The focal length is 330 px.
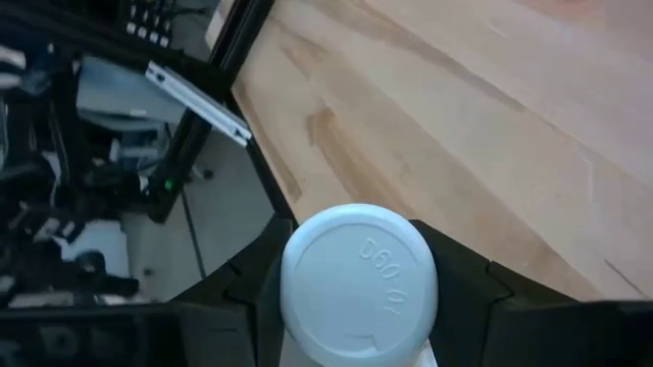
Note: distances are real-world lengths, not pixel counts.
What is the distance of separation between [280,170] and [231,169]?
201.6 centimetres

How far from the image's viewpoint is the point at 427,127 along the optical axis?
227mm

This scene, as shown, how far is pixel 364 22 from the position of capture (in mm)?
287

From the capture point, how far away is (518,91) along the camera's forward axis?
187 millimetres

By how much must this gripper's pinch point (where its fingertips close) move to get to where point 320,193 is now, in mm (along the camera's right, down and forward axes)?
(-14, -9, 187)

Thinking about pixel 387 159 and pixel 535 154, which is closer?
pixel 535 154

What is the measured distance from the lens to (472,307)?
6.6cm

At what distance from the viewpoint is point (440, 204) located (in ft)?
0.693

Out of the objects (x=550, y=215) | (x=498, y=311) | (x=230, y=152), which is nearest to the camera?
(x=498, y=311)

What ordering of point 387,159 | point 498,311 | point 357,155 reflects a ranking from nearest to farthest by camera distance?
1. point 498,311
2. point 387,159
3. point 357,155

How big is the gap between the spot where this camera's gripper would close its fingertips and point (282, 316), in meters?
0.035

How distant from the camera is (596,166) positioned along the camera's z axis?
0.512 ft

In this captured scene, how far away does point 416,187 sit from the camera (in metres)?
0.226

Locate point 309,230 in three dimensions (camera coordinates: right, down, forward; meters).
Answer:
(-0.004, 0.012, 0.083)

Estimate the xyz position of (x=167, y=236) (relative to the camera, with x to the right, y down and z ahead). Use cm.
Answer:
(-140.0, 48.1, 295.2)

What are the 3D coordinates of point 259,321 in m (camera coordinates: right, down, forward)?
(-0.013, 0.028, 0.067)

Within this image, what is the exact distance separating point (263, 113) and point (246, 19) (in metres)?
0.135

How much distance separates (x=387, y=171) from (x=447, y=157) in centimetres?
4.8

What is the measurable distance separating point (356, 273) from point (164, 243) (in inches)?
128.77

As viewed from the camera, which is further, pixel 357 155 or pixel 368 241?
pixel 357 155

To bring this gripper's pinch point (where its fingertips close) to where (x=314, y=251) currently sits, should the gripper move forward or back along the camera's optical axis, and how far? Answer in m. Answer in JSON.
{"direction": "back", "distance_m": 0.027}

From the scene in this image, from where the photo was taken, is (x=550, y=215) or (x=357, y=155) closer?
(x=550, y=215)

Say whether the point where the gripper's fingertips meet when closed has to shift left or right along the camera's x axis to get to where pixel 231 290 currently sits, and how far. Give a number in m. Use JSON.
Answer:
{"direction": "left", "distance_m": 0.028}

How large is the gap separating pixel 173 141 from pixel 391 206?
1.394ft

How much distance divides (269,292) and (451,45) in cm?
21.2

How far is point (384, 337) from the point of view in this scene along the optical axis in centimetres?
7.8

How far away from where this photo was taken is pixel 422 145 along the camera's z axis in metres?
0.227
